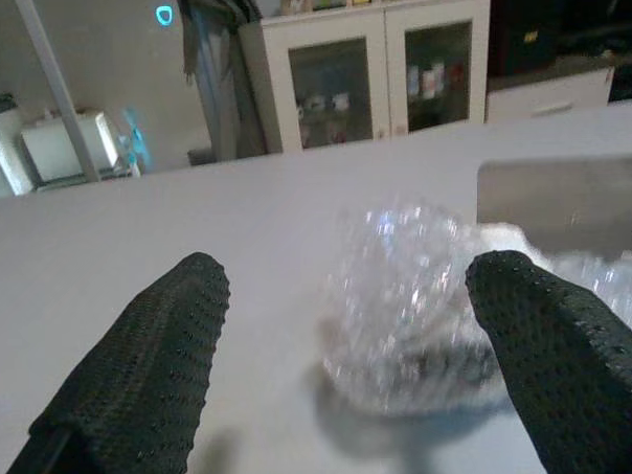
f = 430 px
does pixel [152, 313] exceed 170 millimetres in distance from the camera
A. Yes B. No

B

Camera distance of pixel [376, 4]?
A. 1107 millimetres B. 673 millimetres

A

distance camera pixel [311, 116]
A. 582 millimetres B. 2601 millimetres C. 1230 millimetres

C

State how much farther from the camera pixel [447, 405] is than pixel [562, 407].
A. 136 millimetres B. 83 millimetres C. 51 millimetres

B

